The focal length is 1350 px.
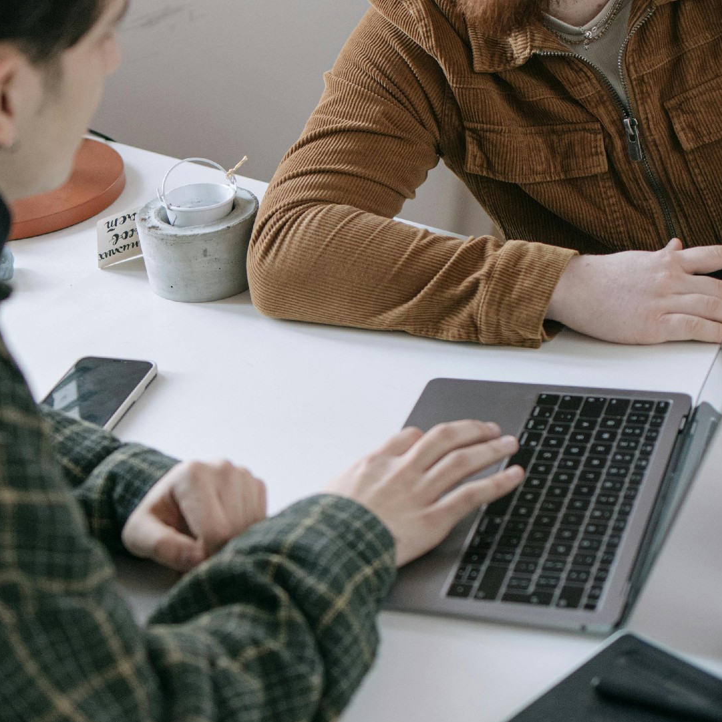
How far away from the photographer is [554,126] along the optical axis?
1.44 meters

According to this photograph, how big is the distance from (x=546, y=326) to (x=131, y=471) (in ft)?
1.39

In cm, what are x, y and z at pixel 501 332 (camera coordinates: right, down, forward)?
(13, -3, 122)

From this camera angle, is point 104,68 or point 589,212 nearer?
point 104,68

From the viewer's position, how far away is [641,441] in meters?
1.06

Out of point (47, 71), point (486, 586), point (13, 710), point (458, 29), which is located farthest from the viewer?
point (458, 29)

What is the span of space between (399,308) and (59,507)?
0.61 meters

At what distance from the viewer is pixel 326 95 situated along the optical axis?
1.47m

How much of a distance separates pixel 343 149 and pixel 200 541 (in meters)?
0.57

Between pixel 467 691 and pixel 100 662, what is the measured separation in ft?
0.89

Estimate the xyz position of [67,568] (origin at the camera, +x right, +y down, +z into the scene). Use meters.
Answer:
(-0.15, 0.10, 0.68)

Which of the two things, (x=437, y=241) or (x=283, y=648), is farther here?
(x=437, y=241)

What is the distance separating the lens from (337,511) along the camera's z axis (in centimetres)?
92

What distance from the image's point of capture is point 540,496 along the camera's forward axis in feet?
3.32

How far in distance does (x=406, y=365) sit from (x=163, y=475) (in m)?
0.29

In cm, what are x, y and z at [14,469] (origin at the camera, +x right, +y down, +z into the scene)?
(-17, 5, 66)

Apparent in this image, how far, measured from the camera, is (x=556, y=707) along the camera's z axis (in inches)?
32.8

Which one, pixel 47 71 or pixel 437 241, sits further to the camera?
pixel 437 241

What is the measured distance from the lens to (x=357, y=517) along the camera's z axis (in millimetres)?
916

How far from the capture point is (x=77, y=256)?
148cm

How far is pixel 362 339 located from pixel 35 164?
52 cm

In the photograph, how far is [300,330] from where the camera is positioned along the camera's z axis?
1.30 m

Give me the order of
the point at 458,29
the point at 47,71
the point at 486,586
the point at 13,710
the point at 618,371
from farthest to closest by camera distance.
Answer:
the point at 458,29 > the point at 618,371 > the point at 486,586 > the point at 47,71 > the point at 13,710
